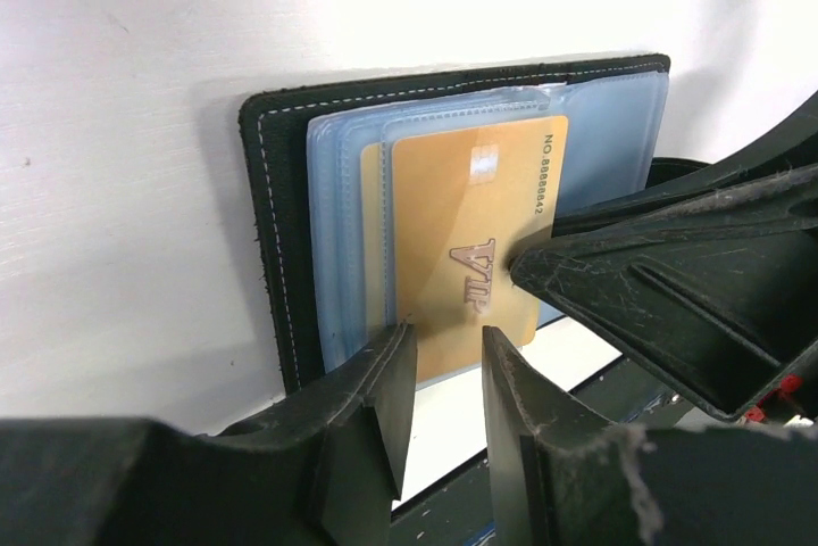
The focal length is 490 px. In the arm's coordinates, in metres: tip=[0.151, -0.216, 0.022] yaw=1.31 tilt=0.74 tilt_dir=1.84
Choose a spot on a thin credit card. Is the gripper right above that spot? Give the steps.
Thin credit card: at (476, 175)
Spot straight below the gripper: (433, 323)
Offset right in the image ≈ 0.014 m
Offset up in the image ≈ 0.045 m
Image right, in the arm's axes = (cos(yaw), sin(yaw)) = (cos(1.31), sin(1.31)) = (0.258, 0.966)
Image up, in the arm's axes = (-sin(yaw), cos(yaw)) = (-0.966, 0.258)
Move = offset right · image right + offset up · image up = 0.014 · (0.258, 0.966) + 0.045 · (-0.966, 0.258) = (-0.040, 0.025) m
Goal = tip + move = (0.151, -0.216) + (-0.040, 0.025) = (0.111, -0.191) m
Distance to move = √((-0.040)² + 0.025²) = 0.047 m
Lined up (within 0.02 m)? 0.047 ≥ 0.02, so no
